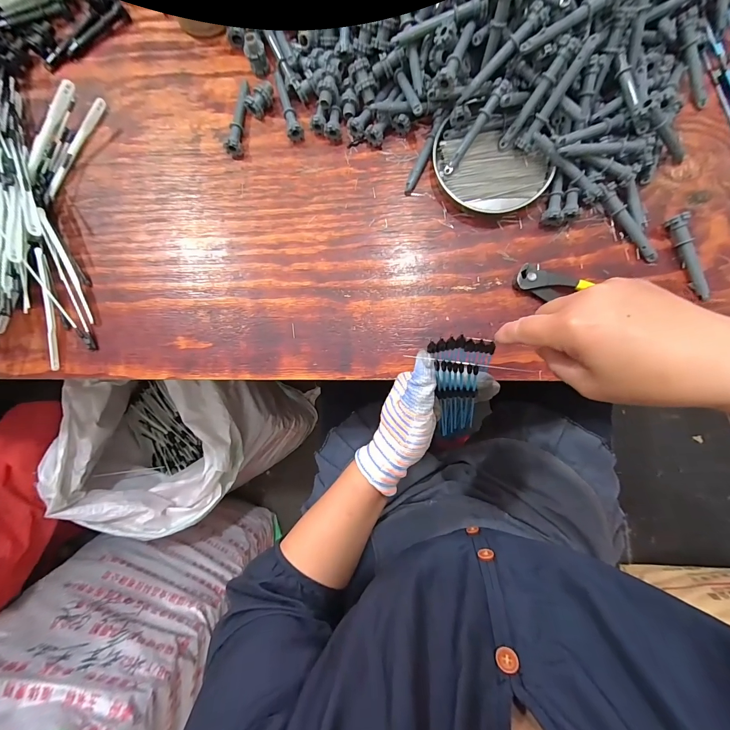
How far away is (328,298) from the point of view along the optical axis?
0.385 m

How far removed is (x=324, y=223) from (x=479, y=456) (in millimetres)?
416

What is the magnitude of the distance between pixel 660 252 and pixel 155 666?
881mm

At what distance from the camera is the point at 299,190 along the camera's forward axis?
1.311ft

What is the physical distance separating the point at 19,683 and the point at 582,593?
0.700 meters

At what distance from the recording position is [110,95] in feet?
1.392

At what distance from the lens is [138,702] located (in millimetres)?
447

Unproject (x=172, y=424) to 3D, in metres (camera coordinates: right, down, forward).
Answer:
(-0.472, 0.145, 0.818)

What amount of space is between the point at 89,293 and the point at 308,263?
0.265m

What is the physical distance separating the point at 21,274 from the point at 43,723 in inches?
21.71

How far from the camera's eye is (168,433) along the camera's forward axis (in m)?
0.804

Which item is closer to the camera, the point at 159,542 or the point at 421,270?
the point at 421,270

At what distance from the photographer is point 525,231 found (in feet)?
1.256

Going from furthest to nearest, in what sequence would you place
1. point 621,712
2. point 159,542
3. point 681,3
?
point 159,542
point 681,3
point 621,712

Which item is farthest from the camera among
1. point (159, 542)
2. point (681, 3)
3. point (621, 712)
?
point (159, 542)

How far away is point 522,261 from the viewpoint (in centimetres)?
37.7

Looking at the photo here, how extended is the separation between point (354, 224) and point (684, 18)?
41.1 centimetres

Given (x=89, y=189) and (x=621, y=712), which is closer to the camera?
(x=621, y=712)

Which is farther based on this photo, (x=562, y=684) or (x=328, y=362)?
(x=328, y=362)

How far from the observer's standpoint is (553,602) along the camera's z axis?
0.753 ft

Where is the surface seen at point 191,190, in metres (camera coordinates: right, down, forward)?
(-0.213, -0.215, 0.409)

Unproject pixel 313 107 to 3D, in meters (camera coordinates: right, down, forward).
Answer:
(-0.063, -0.313, 0.405)

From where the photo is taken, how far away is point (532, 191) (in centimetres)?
37.5
